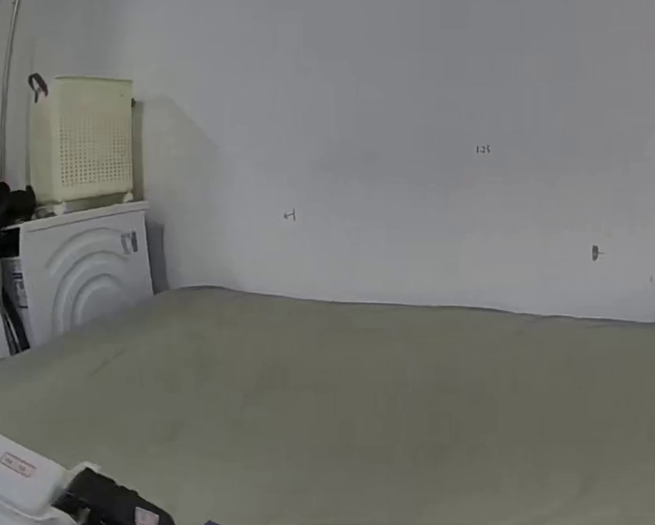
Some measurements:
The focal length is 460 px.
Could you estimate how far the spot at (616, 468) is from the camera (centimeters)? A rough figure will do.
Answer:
44 cm
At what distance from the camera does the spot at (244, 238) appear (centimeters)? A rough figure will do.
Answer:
165 cm
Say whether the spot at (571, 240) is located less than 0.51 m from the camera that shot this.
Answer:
no
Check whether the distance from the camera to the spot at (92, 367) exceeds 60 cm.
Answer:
yes
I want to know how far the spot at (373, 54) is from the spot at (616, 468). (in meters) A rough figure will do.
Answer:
1.30 m
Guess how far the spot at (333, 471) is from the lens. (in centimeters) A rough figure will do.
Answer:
53 cm
